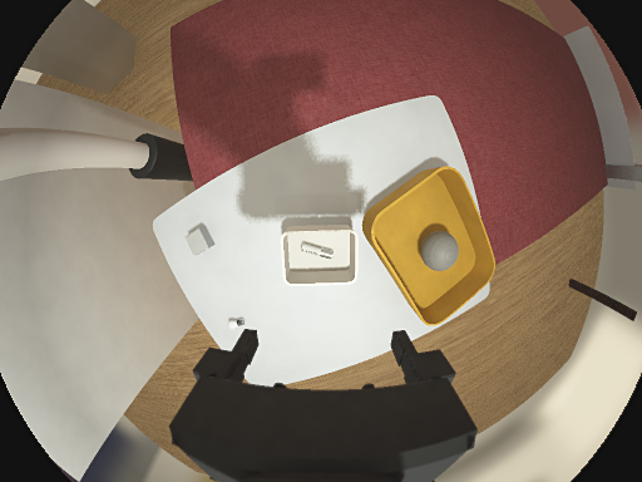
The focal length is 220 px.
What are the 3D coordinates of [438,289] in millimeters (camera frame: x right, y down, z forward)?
(230, 95, 373)

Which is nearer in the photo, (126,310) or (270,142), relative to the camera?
(270,142)

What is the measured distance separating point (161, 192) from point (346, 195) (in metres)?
0.70

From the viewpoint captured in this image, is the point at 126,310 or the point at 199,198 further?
the point at 126,310

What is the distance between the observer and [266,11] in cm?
24.8

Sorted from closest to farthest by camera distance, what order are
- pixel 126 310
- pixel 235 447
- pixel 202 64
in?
pixel 235 447 < pixel 202 64 < pixel 126 310

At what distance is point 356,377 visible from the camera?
1421 millimetres

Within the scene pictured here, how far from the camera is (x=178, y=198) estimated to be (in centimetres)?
73.8

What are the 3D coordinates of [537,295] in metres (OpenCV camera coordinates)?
(2.220, 0.560, 1.362)

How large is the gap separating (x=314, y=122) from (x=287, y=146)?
58 mm

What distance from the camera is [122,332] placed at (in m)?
0.33

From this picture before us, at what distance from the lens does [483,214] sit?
347 mm

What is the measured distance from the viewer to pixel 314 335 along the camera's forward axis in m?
0.39

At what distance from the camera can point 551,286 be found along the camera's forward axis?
135.8 cm

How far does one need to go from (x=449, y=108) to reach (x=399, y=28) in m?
0.20

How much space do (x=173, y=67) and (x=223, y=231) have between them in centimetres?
37.7

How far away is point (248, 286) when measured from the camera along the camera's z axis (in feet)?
1.20
